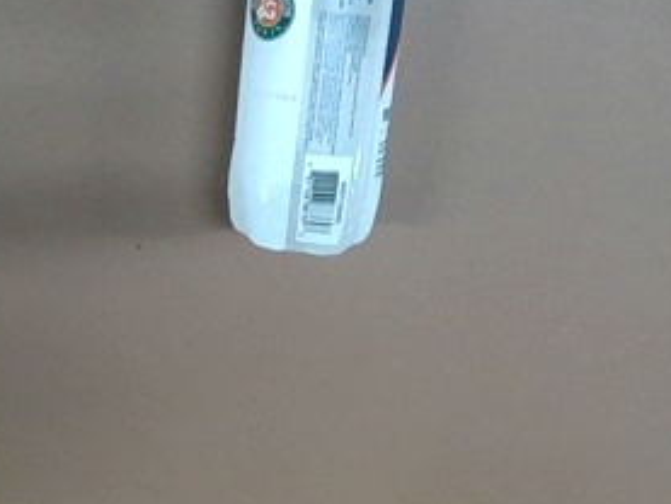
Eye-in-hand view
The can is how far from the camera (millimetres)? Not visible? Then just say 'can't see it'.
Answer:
411 mm.
